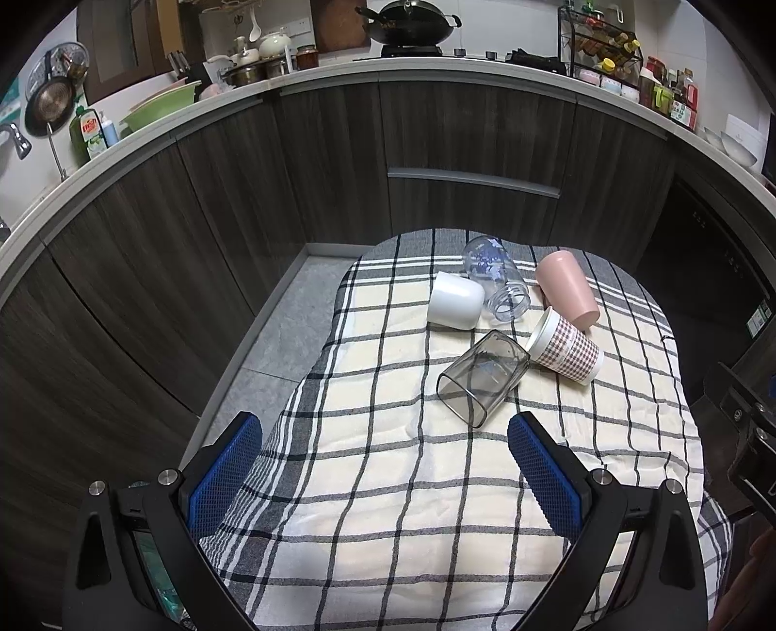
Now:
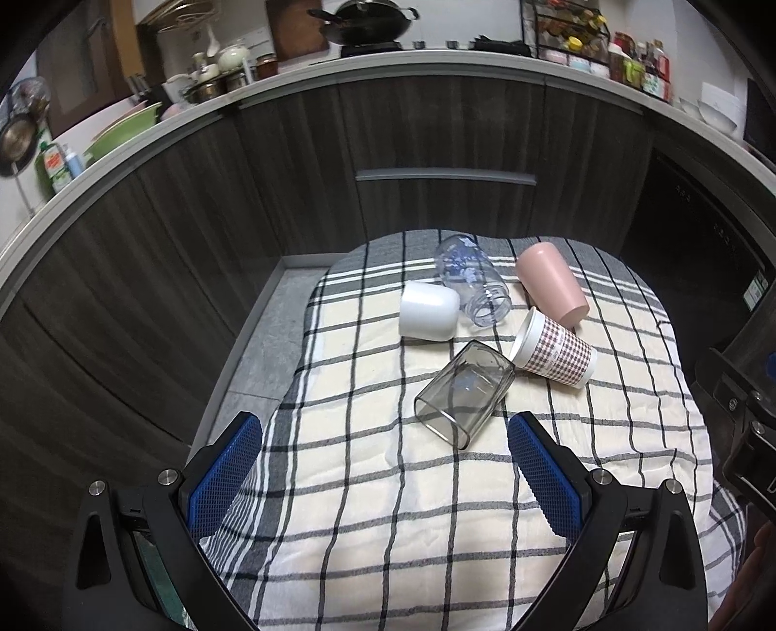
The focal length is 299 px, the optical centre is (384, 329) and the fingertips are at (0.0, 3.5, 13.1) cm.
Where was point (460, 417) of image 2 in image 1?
[479, 395]
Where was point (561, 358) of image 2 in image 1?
[572, 355]
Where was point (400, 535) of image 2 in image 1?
[414, 503]
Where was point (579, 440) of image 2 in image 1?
[582, 433]
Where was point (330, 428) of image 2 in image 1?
[355, 399]
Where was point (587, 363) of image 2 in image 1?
[594, 362]
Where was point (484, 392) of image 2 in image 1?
[497, 381]
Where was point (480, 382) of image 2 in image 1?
[496, 370]
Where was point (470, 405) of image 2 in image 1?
[485, 389]
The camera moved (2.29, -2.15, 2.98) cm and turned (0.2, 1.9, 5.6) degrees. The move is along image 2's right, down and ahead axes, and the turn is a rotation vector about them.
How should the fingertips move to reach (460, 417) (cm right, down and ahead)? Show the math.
Same point in image 1: (479, 395)
Lens distortion: small
With the camera's turn undone = (479, 395) rotated by (-0.2, -1.9, -5.6) degrees = (474, 386)
Parallax in y = 386 - 417 = -31 px
Pixels from centre = 386 - 329 = 57 px
Depth = (focal length * move down - pixels from centre * move ahead) / parallax = (299 * (-2.15) - 57 * 2.98) / (-31) = (-642.85 - 169.86) / (-31) = -812.71 / (-31) = 26.2 cm
Right of the camera ≈ 6.9 cm
Down from the camera ≈ 8.1 cm
Offset = (right, down, depth) - fingertips = (6.9, 8.1, 26.2) - (0.0, 3.5, 13.1) = (6.9, 4.6, 13.1) cm
Between the fingers? no
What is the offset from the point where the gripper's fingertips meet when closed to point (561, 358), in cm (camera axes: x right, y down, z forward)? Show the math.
Same point in image 1: (572, 355)
Lens distortion: too large to triangulate
Depth by eye ≈ 27.5 cm
Right of the camera ≈ 18.7 cm
Down from the camera ≈ 3.2 cm
Offset = (right, down, depth) - fingertips = (18.7, 3.2, 27.5) - (0.0, 3.5, 13.1) = (18.7, -0.3, 14.4) cm
Between the fingers? no
